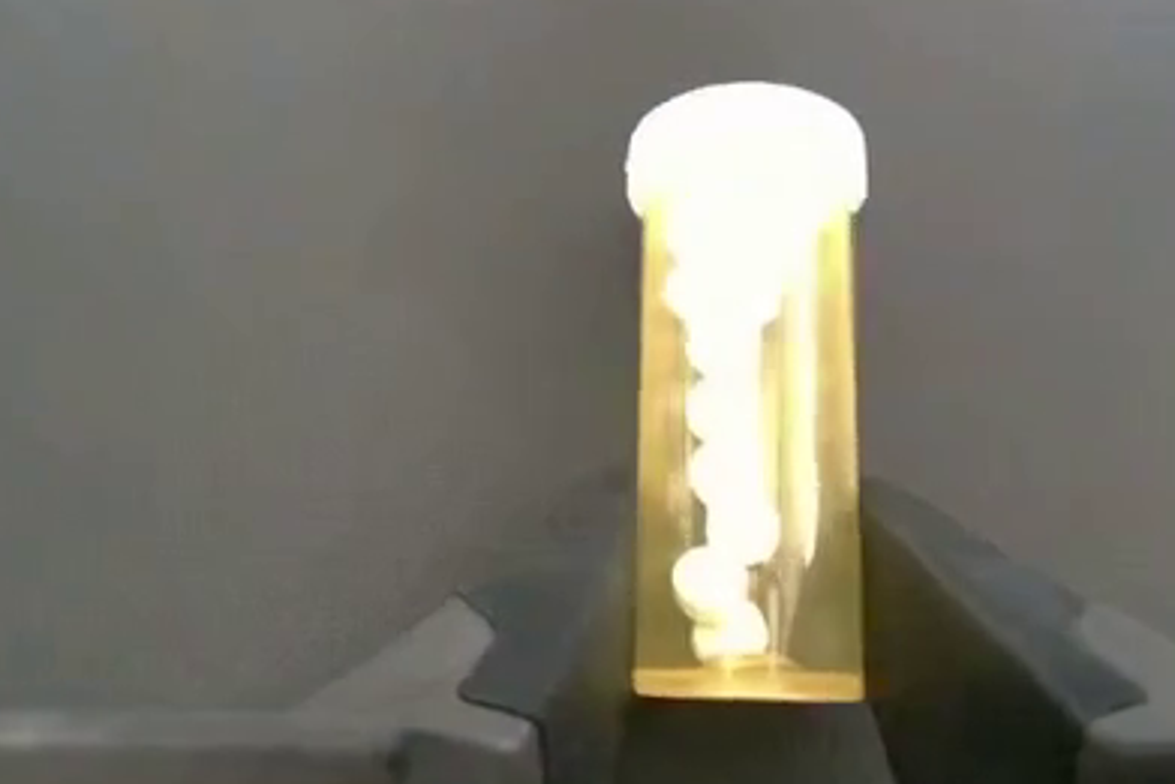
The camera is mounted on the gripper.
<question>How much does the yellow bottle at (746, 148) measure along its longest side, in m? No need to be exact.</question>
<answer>I'd put the yellow bottle at (746, 148) at 0.06 metres.</answer>
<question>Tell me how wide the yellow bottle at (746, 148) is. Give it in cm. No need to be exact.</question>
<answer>Maybe 2 centimetres.</answer>
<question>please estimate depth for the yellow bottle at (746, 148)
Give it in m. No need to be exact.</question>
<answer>Approximately 0.10 metres.</answer>
